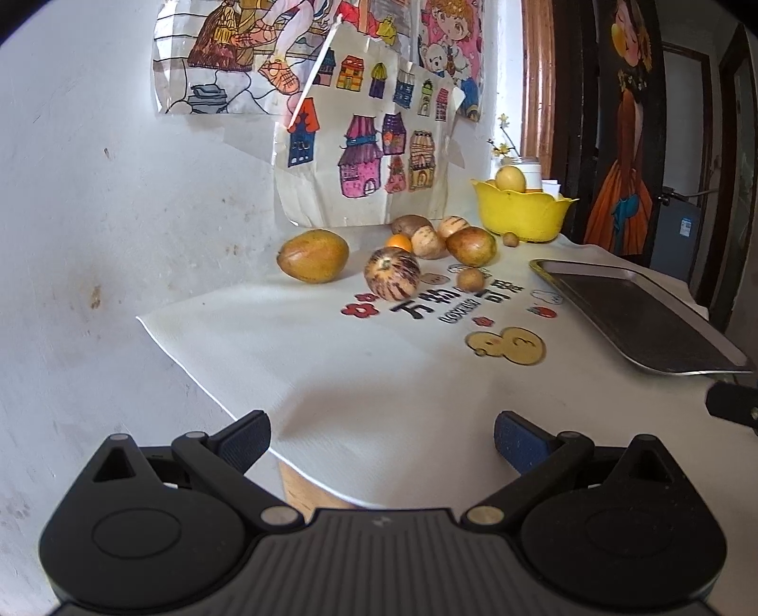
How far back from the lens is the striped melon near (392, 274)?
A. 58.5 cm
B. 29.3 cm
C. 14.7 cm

B

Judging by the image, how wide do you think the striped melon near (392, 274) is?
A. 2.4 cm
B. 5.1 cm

B

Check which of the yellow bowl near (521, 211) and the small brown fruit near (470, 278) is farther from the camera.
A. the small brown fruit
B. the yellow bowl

B

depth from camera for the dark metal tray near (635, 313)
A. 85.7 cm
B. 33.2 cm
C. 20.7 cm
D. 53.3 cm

B

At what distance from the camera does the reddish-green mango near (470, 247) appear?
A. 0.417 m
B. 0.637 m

A

